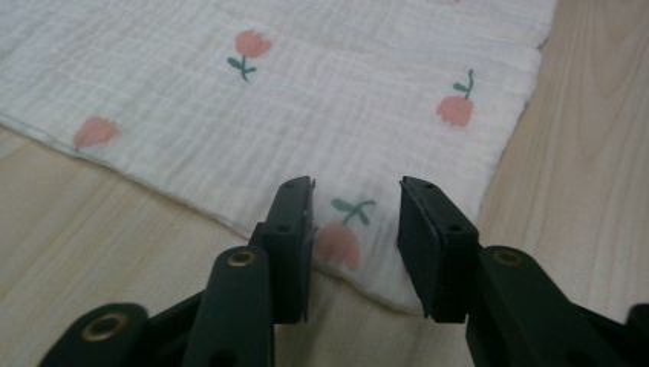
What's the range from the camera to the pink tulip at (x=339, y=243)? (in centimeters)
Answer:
Roughly 11.0 cm from the viewpoint.
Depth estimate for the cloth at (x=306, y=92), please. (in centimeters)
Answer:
The depth is 13.9 cm.
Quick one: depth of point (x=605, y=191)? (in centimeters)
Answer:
12.6 cm.
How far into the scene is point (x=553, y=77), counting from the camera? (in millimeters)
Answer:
About 153 mm.
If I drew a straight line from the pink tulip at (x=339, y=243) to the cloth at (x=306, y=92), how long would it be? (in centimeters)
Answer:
Around 6.6 cm, point to point.
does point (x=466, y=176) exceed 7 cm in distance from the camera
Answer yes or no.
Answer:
Yes
